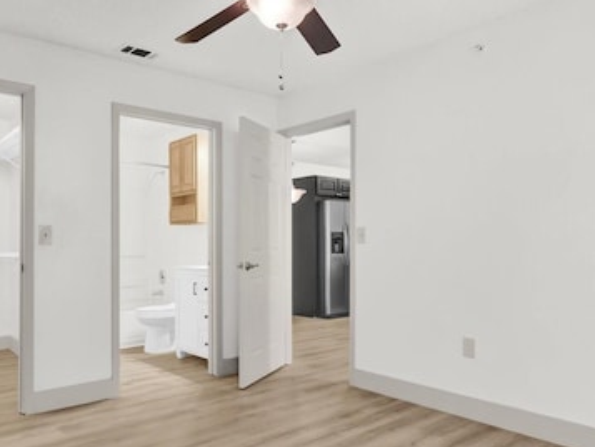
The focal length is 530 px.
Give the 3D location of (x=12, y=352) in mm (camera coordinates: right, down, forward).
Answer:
(-2834, 1286, 5074)

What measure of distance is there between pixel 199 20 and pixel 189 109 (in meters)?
1.08

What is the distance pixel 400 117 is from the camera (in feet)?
12.3

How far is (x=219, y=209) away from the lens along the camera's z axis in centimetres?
430

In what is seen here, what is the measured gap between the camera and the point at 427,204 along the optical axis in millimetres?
3562

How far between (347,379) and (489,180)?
6.25ft

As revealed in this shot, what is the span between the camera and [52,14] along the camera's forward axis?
304 cm

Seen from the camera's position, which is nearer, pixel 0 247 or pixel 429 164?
pixel 429 164

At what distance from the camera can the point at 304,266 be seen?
26.1ft

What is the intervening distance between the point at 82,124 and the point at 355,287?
2.27m

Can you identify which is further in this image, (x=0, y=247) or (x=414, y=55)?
(x=0, y=247)

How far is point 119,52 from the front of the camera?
3636mm

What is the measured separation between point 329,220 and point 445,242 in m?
4.33

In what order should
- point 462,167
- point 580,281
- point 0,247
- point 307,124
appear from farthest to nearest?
point 0,247
point 307,124
point 462,167
point 580,281

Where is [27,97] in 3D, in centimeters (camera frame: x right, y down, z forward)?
(-176, -81, 339)

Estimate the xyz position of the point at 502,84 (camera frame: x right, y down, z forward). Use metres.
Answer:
(1.21, -0.82, 3.21)

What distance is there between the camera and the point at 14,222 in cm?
544

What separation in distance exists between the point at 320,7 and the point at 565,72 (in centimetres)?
138

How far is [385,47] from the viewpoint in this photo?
3629mm

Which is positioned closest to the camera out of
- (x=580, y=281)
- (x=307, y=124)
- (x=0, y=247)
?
(x=580, y=281)

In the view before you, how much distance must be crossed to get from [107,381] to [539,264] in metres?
2.86

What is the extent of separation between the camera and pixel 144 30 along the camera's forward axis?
3.29 m

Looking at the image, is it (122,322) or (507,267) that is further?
(122,322)
